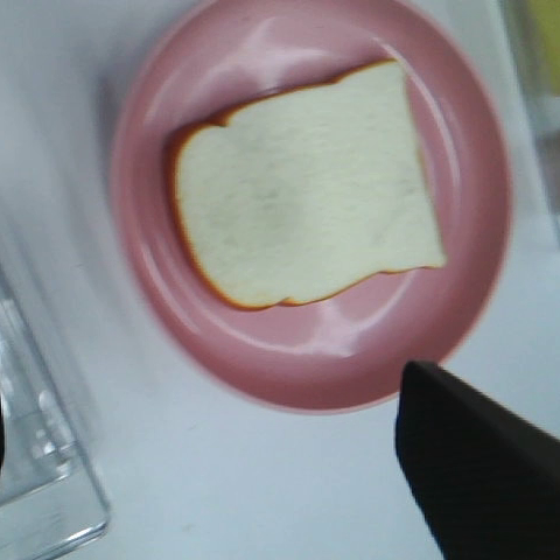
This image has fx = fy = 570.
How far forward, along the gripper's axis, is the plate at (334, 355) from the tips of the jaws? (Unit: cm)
16.7 cm ahead.

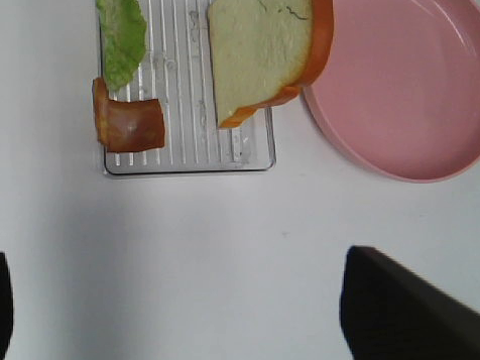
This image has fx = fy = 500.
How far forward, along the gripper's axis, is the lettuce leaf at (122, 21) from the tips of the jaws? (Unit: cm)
30.3 cm ahead.

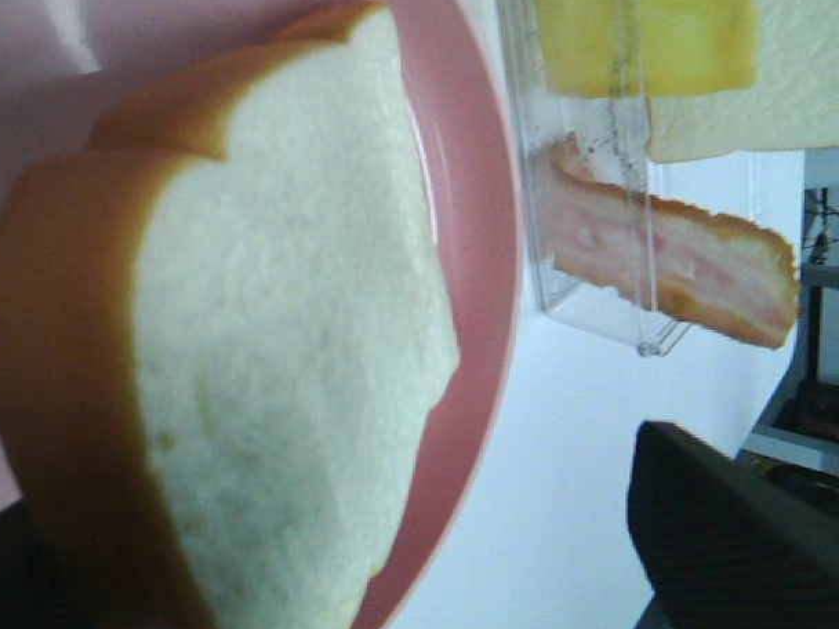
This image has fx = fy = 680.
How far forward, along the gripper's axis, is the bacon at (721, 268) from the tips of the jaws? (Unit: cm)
10.4 cm ahead.

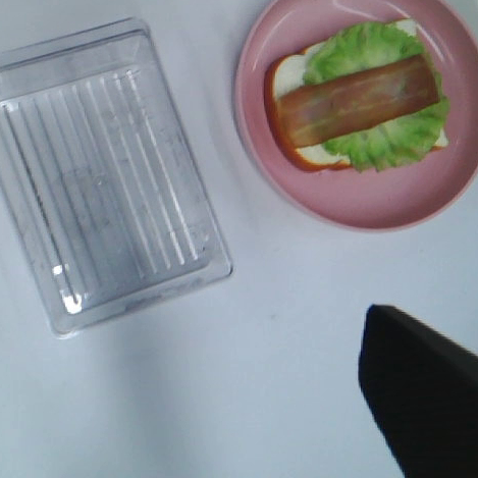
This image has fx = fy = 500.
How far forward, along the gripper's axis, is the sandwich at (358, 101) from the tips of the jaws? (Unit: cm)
28.8 cm ahead.

